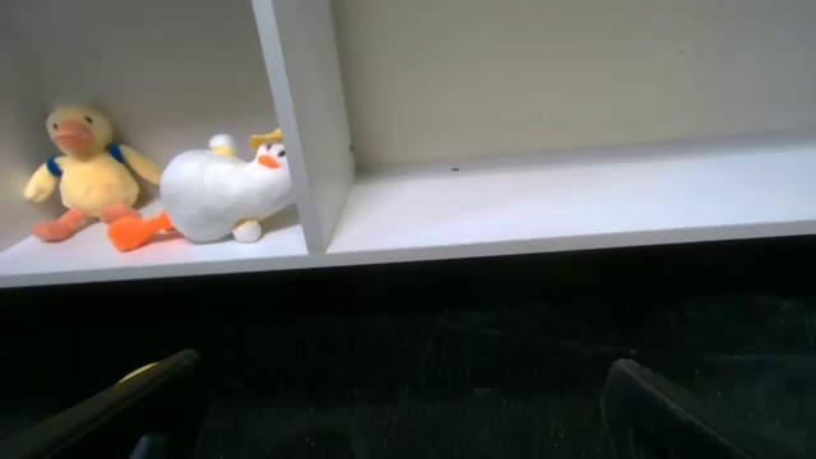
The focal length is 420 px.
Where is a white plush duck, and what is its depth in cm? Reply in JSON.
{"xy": [225, 191], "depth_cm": 32.3}
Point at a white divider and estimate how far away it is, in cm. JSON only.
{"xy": [296, 27], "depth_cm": 28.9}
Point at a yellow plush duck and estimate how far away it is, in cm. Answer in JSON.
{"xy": [92, 174], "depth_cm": 39.5}
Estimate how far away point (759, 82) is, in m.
0.44
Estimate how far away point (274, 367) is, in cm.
34.2
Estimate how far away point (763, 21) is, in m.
0.41
